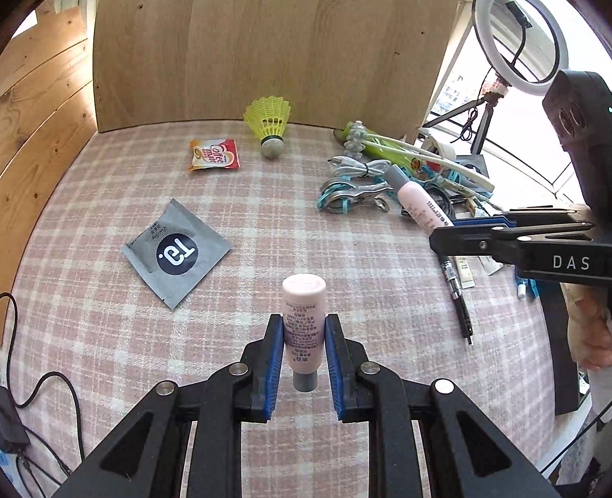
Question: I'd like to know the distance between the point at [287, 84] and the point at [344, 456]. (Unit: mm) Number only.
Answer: 416

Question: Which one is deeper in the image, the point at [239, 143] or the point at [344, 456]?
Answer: point at [239, 143]

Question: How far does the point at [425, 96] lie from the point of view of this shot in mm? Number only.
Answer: 305

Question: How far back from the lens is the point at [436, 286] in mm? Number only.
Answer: 225

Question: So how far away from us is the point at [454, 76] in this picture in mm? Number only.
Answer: 379

